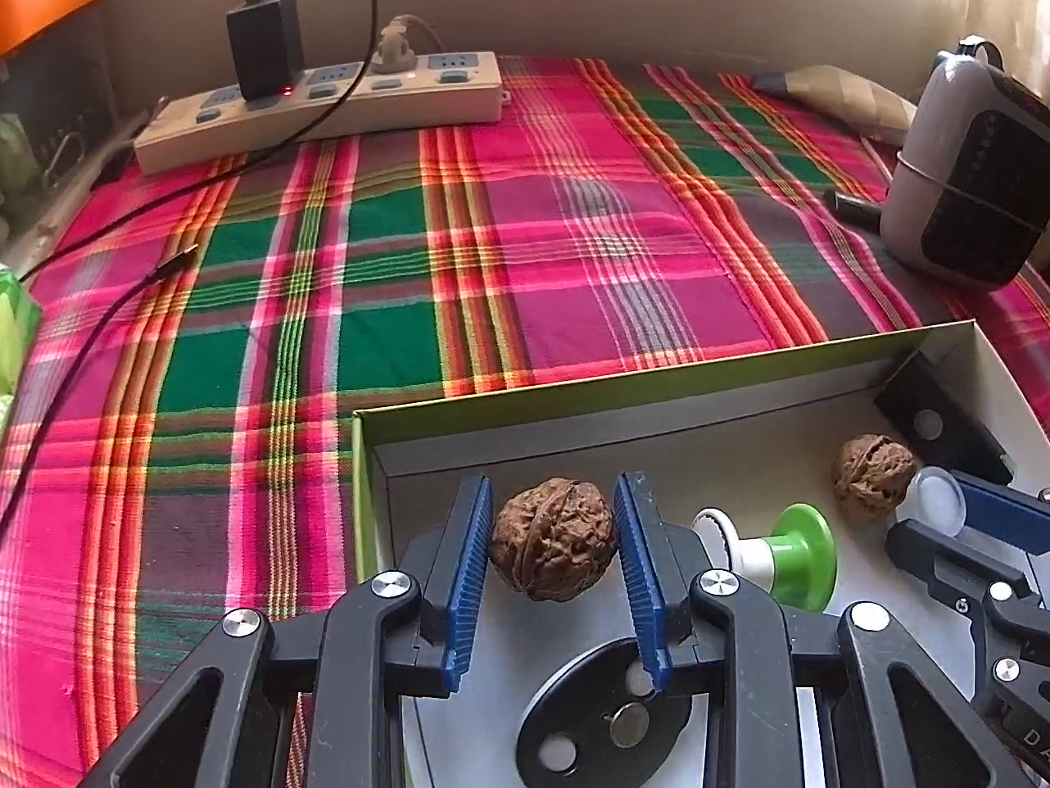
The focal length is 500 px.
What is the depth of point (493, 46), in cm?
38.1
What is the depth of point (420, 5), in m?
0.340
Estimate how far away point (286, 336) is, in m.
0.170
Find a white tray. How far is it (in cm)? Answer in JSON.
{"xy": [601, 437], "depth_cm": 14.6}
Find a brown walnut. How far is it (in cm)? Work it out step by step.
Location: (552, 536)
Opposite edges: (498, 574), (609, 507)
Apparent size = sqrt((609 - 498)**2 + (574 - 507)**2) = 130 px
True size ~ 2.9 cm
Depth = focal length * true size / apparent size = 500 * 2.9 / 130 = 11.2 cm
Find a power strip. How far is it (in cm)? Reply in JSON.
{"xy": [404, 105], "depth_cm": 26.2}
